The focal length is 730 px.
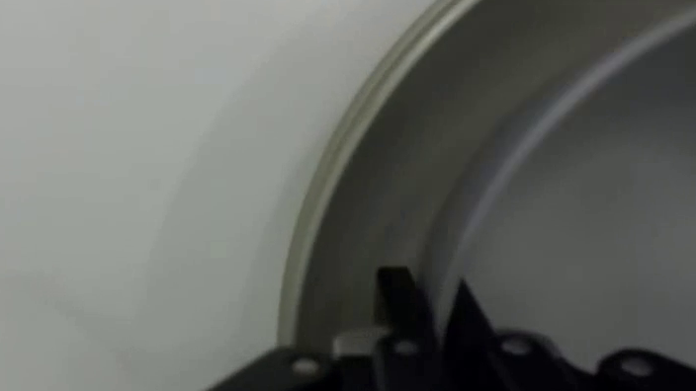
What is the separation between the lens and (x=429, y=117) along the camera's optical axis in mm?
178

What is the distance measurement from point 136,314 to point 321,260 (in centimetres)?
7.6

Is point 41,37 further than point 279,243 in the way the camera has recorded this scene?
No

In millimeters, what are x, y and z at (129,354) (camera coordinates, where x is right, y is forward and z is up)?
(-68, 218, -49)

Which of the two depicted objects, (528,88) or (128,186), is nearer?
(528,88)

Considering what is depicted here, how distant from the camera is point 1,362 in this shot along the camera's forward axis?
0.210 metres

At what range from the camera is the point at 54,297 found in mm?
209

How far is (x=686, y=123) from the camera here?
0.198m

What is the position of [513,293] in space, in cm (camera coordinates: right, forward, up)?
(4.7, 21.1, -2.8)

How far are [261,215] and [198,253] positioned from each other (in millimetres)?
22

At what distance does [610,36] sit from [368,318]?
3.60 inches

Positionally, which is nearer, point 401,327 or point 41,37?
point 401,327

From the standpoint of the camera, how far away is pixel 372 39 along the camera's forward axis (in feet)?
0.697

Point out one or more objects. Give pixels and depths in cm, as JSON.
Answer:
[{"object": "wider grey dish", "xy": [393, 165], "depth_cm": 17.8}]

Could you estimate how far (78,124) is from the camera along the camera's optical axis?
0.199m

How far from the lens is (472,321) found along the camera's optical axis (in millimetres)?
141

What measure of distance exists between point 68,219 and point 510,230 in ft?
0.411

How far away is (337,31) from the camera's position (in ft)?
0.688
